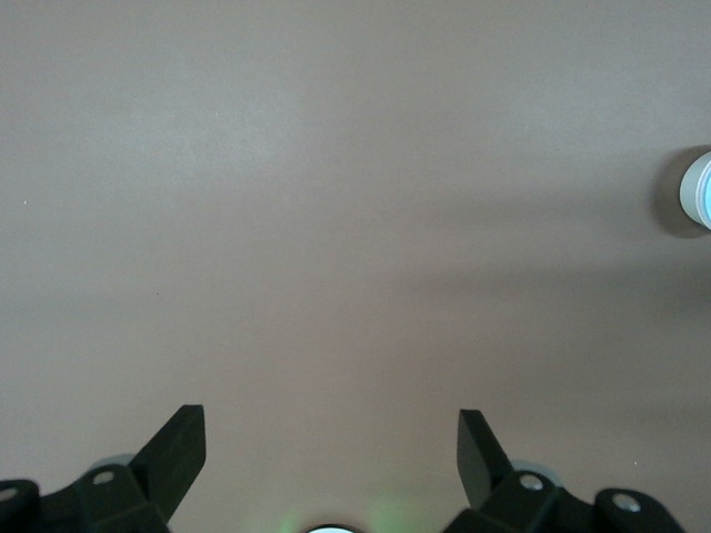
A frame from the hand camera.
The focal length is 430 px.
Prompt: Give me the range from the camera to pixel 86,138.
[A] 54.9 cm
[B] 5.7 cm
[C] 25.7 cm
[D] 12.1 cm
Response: [A] 54.9 cm

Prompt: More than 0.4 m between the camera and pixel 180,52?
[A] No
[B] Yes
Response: [B] Yes

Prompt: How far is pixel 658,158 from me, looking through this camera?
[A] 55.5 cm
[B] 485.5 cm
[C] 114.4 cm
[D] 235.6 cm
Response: [A] 55.5 cm

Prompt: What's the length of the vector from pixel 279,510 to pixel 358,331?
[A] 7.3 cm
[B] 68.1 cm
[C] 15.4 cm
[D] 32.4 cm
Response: [D] 32.4 cm

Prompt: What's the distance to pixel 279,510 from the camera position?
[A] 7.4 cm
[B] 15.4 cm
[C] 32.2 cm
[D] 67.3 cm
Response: [D] 67.3 cm

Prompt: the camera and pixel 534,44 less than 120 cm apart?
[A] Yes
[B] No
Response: [A] Yes

